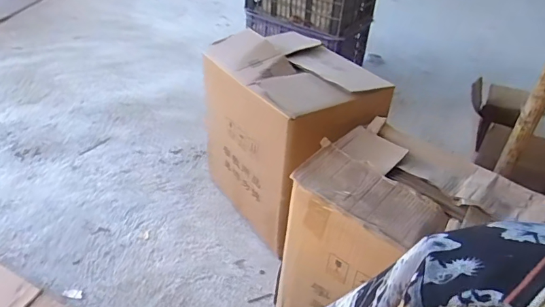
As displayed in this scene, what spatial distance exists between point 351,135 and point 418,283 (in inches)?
30.25

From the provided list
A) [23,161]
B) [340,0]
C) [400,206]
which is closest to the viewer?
[400,206]

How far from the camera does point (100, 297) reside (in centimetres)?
100.1

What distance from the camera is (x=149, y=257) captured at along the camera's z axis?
1.103m

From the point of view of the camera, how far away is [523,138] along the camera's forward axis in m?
1.178

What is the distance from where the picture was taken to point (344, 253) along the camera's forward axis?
754 millimetres

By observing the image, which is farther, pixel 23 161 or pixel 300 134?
pixel 23 161

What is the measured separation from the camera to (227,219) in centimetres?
123.0

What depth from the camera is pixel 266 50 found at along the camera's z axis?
42.97 inches

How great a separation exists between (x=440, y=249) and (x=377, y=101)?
85.1 cm

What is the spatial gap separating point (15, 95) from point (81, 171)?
62.4 centimetres

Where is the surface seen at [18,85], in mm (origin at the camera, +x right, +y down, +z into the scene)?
(-1041, -279, 1768)

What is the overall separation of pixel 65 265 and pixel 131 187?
30.9 cm

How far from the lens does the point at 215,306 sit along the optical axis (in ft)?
3.304

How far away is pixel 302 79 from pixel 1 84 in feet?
4.611

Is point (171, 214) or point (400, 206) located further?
point (171, 214)

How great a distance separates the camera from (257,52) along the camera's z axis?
3.516 ft

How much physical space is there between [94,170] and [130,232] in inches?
11.91

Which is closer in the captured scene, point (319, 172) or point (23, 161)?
point (319, 172)

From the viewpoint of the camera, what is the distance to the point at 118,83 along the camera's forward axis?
6.016 feet

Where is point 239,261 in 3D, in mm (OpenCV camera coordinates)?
(-85, 279, 1118)

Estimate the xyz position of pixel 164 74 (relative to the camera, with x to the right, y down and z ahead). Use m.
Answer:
(-0.477, -0.351, 1.914)

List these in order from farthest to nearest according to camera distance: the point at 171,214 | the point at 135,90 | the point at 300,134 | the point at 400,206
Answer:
the point at 135,90 > the point at 171,214 > the point at 300,134 > the point at 400,206
